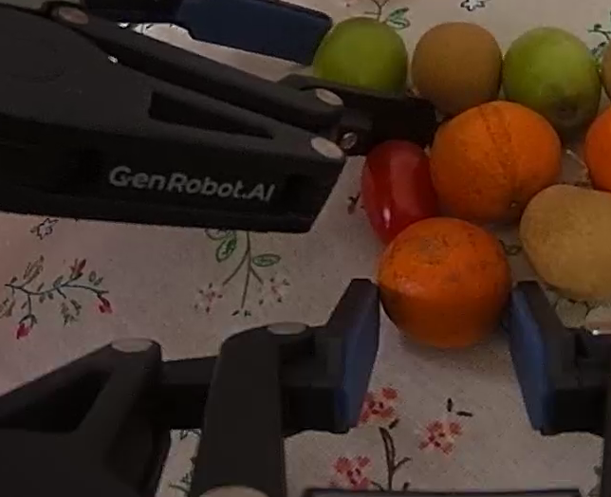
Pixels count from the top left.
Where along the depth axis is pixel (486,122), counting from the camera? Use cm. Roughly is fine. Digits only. 17
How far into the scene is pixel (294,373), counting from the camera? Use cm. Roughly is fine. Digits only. 10
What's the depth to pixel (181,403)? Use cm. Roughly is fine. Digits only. 9
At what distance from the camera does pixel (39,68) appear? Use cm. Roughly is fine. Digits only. 12
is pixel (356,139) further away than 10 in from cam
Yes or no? no
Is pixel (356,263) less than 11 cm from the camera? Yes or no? no
